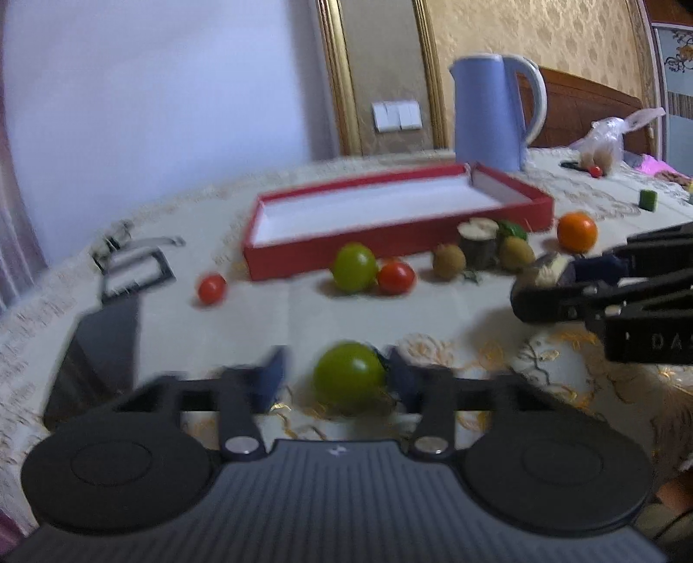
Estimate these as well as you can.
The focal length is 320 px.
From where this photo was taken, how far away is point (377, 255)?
Approximately 10.7 in
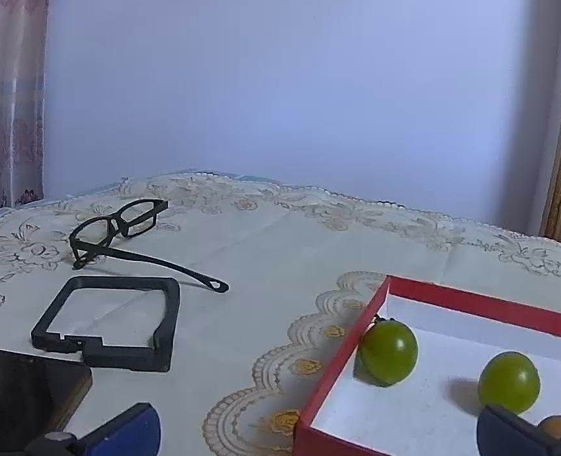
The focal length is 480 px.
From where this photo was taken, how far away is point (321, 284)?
Approximately 15.7 in
